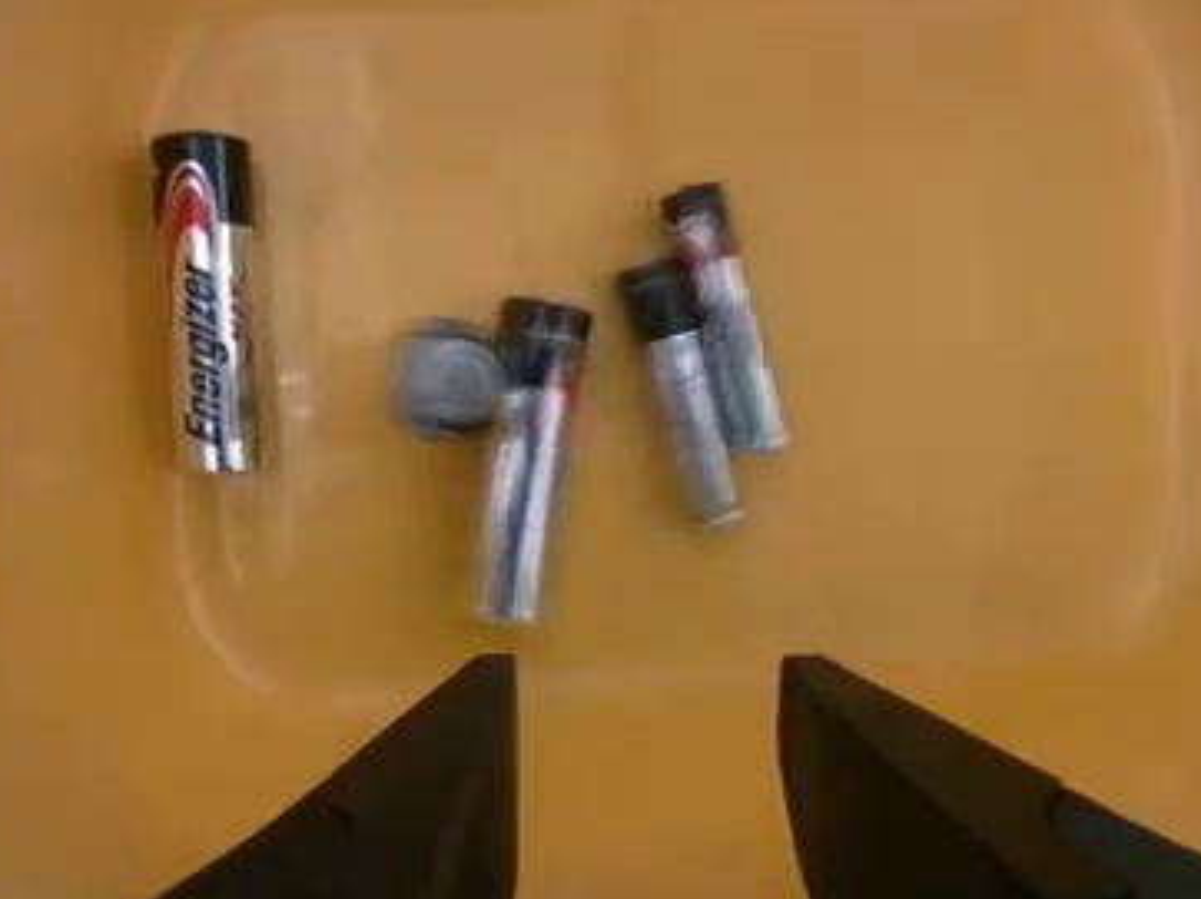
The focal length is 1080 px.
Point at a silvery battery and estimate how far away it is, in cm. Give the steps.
Position in the image: (695, 210)
Edges: (688, 187), (763, 448)
Size in pixels = sqrt((763 - 688)^2 + (448 - 187)^2) = 272 px
Actual size: about 4.4 cm
Depth = focal length * actual size / size in pixels = 1080 * 4.4 / 272 = 17.5 cm
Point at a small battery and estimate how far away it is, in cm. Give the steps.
Position in the image: (658, 296)
Edges: (648, 267), (732, 522)
Size in pixels = sqrt((732 - 648)^2 + (522 - 267)^2) = 268 px
Actual size: about 4.4 cm
Depth = focal length * actual size / size in pixels = 1080 * 4.4 / 268 = 17.7 cm
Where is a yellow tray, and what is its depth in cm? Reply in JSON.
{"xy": [1176, 509], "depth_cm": 19.1}
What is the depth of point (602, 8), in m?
0.17
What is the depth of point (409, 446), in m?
0.17
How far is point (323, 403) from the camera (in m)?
0.17
